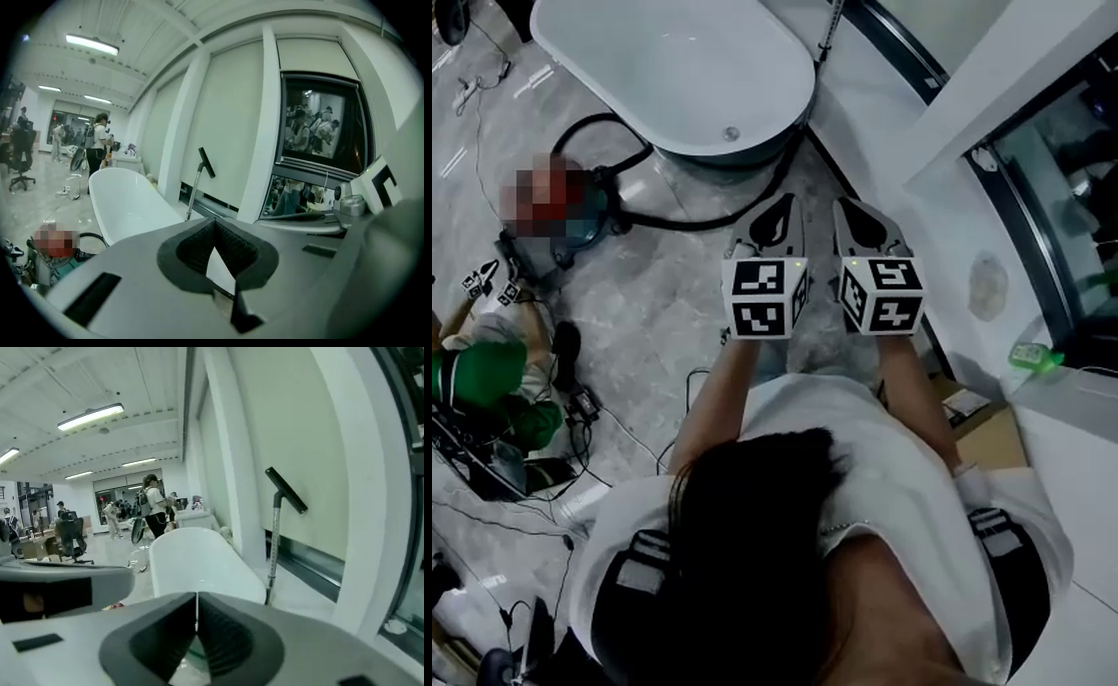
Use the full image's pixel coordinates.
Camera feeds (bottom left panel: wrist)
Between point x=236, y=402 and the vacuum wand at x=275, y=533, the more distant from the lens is point x=236, y=402.
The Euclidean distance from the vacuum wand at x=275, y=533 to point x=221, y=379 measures 1.24m.
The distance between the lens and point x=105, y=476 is 4.93m.
